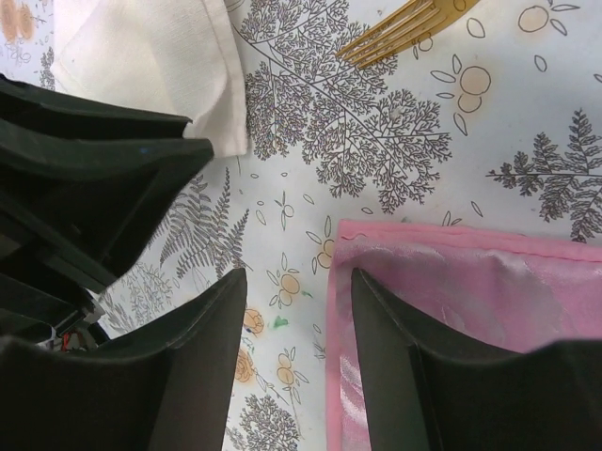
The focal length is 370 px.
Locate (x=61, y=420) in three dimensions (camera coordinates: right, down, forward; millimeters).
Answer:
(-27, 22, 42)

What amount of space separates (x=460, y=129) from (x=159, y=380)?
0.435 feet

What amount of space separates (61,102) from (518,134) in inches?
6.64

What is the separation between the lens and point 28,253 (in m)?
0.118

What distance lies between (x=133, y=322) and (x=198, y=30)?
9.87 inches

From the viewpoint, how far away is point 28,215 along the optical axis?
104 millimetres

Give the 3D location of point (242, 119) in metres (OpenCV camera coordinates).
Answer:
(-0.033, -0.061, 0.203)

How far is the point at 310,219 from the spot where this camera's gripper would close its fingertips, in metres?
0.049

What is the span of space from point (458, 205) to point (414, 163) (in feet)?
0.081

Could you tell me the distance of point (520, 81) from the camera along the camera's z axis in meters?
0.127

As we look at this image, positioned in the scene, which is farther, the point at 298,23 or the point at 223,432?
the point at 298,23

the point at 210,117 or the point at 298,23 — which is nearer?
the point at 298,23

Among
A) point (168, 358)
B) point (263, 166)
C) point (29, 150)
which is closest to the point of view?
point (168, 358)

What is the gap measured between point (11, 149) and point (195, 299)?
59mm

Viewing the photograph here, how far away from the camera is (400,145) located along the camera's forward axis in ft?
0.511

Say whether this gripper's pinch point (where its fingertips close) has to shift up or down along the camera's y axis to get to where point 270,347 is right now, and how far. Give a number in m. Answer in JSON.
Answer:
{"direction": "down", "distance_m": 0.053}

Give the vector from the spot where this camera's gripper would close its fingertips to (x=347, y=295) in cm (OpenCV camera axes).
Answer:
(2.2, 1.0, 1.3)

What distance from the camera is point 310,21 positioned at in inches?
6.66

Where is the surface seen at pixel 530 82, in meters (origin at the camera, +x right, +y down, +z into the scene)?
(0.078, -0.051, 0.125)

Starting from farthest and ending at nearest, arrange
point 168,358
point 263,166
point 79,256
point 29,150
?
point 263,166
point 79,256
point 29,150
point 168,358

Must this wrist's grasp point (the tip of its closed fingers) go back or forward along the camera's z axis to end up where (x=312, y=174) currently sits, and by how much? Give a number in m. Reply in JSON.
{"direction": "forward", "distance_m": 0.036}

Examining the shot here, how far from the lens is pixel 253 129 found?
202 millimetres

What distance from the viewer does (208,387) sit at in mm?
92

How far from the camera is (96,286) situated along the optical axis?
152 mm

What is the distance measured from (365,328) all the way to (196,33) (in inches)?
6.80

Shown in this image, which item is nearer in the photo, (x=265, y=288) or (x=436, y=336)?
(x=436, y=336)

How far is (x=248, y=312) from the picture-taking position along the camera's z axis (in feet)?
0.766
